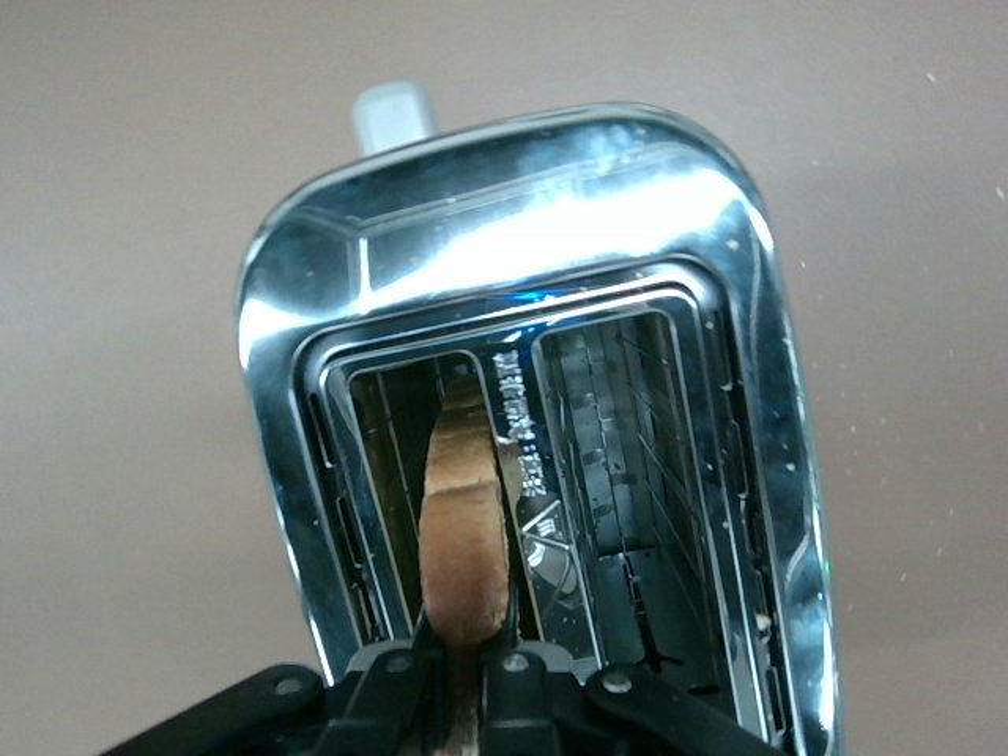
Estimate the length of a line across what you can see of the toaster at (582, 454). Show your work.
Real span ≈ 15.0 cm
Edge pixels: (278, 515), (806, 410)
Apparent span = √((806 − 278)² + (515 − 410)²) = 538 px
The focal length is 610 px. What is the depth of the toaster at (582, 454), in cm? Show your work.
Depth = focal length × real span ÷ apparent span = 610 × 15.0 ÷ 538 = 17.0 cm
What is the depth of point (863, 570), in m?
0.359
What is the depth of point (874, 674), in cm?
37.0
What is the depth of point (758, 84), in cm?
31.6
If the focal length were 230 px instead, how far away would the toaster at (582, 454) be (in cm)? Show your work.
Depth = focal length × real span ÷ apparent span = 230 × 15.0 ÷ 538 = 6.4 cm
